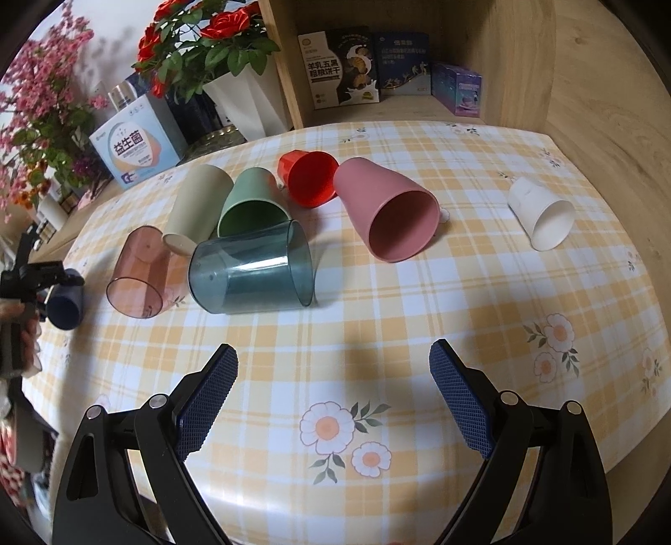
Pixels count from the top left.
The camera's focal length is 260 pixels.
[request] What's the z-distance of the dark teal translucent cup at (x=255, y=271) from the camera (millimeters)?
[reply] 181 mm from the camera.
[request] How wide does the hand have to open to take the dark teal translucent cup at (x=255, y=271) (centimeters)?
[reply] Approximately 6.4 cm.
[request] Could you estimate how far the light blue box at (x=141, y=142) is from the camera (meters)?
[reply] It's about 0.494 m away.
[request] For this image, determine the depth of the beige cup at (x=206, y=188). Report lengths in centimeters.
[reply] 27.3 cm from the camera.
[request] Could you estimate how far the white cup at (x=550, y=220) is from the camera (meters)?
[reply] Depth: 0.206 m.
